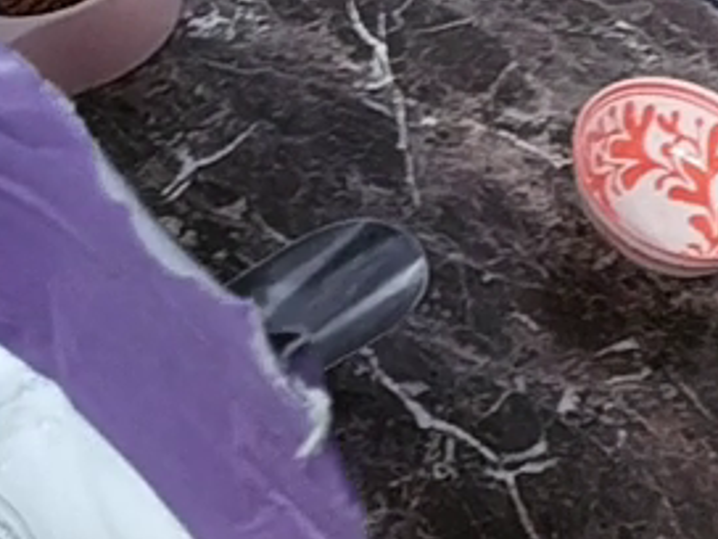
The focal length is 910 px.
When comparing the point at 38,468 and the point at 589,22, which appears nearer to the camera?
the point at 38,468

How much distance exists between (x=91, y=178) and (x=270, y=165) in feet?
1.333

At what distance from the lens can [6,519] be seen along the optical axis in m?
0.135

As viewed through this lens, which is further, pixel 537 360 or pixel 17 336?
pixel 537 360

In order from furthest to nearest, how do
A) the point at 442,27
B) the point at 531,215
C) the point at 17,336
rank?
the point at 442,27, the point at 531,215, the point at 17,336

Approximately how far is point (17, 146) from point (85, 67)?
44.9 centimetres

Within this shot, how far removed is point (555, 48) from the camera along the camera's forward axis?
555 mm

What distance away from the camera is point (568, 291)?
0.458m

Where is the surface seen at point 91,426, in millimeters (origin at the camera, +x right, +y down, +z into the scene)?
(-36, 22, 118)

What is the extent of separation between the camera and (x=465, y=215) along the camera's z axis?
0.481 meters

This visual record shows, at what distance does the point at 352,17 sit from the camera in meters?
0.565

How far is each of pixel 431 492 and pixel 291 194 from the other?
179mm

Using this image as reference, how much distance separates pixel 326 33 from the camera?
557 mm

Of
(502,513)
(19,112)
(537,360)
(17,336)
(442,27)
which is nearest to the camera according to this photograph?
(19,112)

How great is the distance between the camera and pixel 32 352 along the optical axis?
0.118 metres

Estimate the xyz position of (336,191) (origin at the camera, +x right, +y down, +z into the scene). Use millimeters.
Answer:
(-12, -42, 486)

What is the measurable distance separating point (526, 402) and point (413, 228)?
11.2 cm

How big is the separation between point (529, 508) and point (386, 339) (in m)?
0.107

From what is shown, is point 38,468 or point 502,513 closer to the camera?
point 38,468

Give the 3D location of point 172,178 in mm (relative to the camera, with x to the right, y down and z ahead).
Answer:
(-102, -50, 489)

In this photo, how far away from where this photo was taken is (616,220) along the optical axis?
0.420 metres

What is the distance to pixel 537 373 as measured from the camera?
1.415ft
